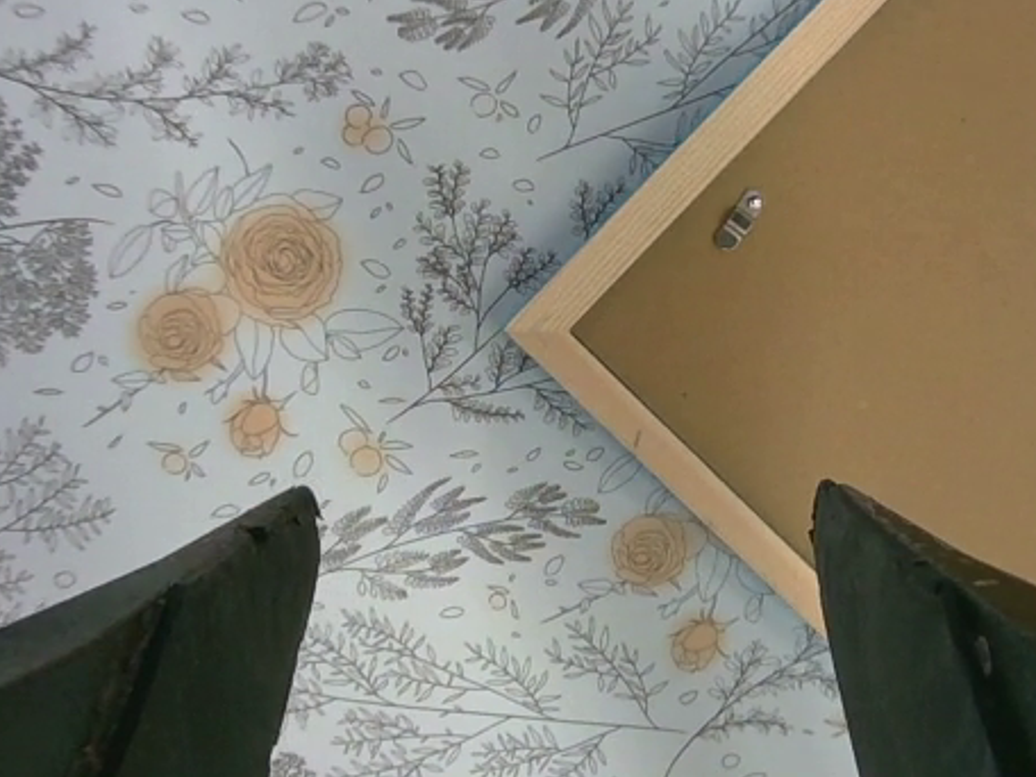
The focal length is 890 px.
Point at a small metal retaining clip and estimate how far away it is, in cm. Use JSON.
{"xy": [739, 219], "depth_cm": 29.3}
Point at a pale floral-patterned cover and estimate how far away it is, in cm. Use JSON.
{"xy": [221, 139], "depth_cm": 28.9}
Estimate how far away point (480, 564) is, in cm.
31.2
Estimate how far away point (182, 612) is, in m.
0.097
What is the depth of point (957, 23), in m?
0.296
